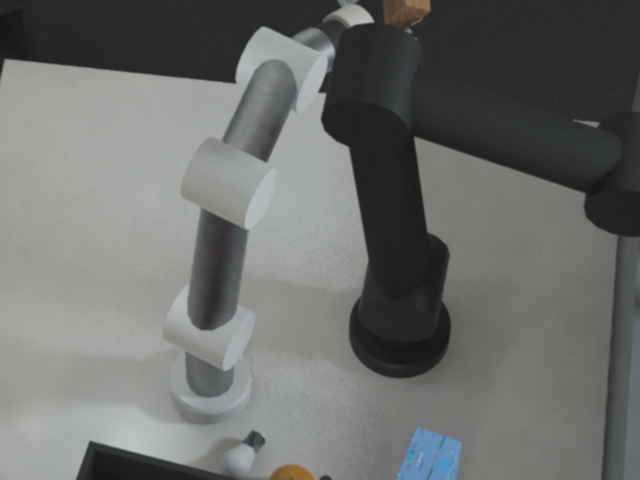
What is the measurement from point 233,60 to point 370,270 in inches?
47.76

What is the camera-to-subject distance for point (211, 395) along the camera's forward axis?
144.74 inches

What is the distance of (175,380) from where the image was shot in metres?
3.693

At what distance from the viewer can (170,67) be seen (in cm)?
474.4

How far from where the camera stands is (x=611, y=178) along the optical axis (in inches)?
130.45

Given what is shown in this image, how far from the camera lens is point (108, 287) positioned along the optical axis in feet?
12.490

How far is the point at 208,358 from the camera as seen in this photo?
139.96 inches

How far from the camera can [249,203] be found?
3327mm

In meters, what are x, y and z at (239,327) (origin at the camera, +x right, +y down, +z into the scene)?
(-0.104, 0.113, 3.540)

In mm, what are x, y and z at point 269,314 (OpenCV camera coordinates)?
(-70, 103, 3790)

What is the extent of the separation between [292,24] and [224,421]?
4.140 feet

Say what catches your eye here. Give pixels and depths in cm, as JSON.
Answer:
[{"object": "bulb", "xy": [242, 456], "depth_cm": 363.1}]

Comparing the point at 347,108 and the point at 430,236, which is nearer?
the point at 347,108

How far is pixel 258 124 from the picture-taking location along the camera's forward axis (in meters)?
3.433

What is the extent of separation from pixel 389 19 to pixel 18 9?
0.916m

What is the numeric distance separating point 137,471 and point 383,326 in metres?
0.381

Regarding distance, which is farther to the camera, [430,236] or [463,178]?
[463,178]

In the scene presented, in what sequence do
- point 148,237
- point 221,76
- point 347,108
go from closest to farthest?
point 347,108 < point 148,237 < point 221,76
